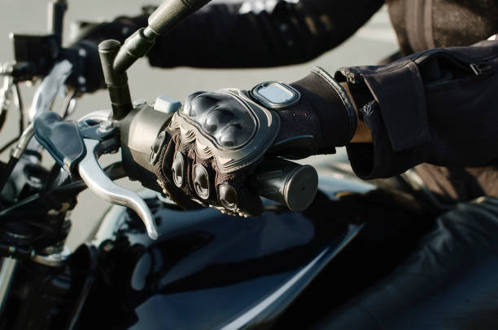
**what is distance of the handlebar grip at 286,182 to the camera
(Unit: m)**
I'd say 0.673 meters.

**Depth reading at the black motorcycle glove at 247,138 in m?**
0.687 meters.

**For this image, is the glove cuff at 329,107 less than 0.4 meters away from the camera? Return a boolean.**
False

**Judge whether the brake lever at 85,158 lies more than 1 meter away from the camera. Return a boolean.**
False

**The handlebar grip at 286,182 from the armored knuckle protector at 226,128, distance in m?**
0.073 meters or so.

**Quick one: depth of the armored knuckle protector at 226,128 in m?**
Estimated at 0.690 meters.

